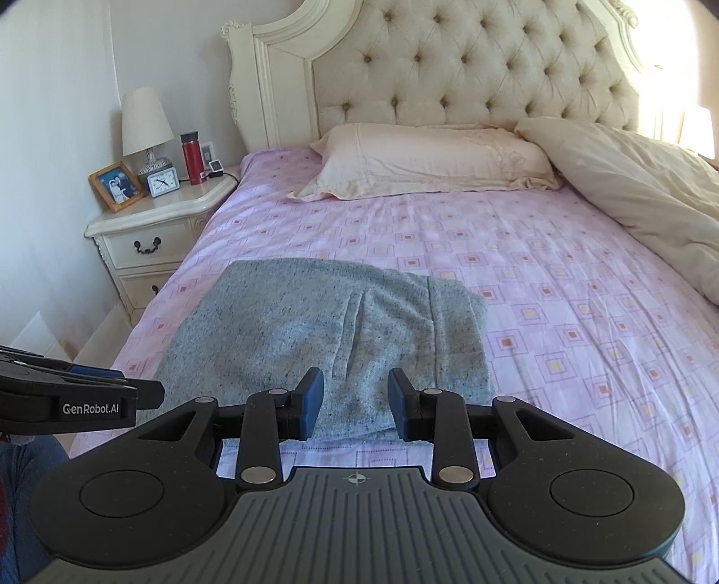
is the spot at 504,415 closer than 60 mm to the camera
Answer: No
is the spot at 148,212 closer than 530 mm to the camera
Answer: No
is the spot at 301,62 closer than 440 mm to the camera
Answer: No
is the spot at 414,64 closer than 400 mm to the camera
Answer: No
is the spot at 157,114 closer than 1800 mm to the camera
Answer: Yes
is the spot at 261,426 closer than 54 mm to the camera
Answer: No
